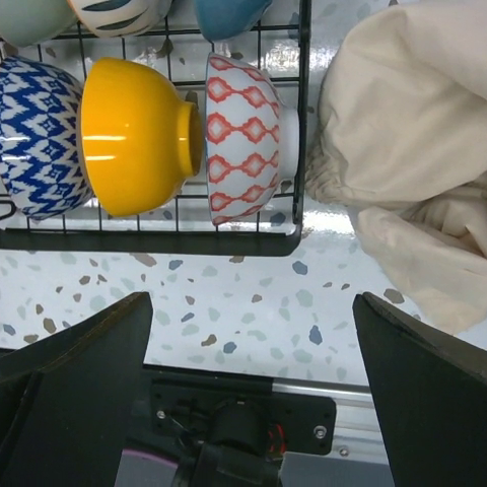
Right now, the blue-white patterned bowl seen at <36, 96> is 8.0 inches from the gripper tips.
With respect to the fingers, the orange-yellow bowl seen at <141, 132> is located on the left.
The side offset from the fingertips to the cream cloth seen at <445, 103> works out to 5.0 inches to the right.
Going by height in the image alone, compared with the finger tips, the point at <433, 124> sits higher.
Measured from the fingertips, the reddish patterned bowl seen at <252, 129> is 4.8 inches away.
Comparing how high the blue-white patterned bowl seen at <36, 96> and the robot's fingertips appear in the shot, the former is higher.
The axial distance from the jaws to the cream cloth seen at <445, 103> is 6.2 inches.
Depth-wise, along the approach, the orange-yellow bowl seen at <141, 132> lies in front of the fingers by 5.1 inches.
